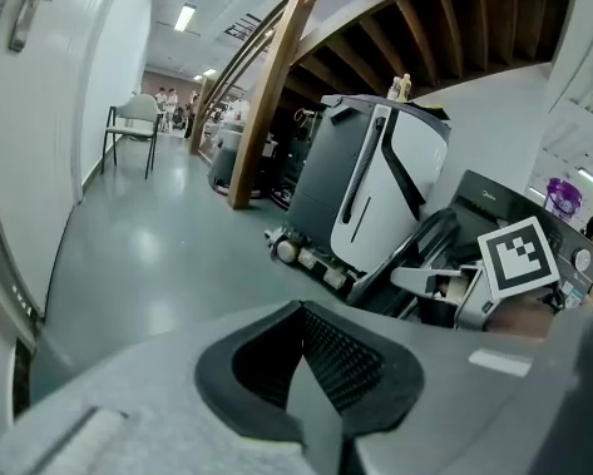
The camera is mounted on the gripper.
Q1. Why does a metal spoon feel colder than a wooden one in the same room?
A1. Metal conducts heat away from your hand faster than wood does.

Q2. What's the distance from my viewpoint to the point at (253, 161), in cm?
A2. 142 cm.

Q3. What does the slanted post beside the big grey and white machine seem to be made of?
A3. It seems to be made of wood.

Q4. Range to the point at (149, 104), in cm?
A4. Around 135 cm.

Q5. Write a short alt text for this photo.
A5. Gripper view of machines stored beneath a staircase

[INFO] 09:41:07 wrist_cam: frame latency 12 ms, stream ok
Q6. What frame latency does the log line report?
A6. 12 ms

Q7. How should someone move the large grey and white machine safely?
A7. Take the loose bottles off the top first, then roll it slowly on its wheels rather than lifting it.

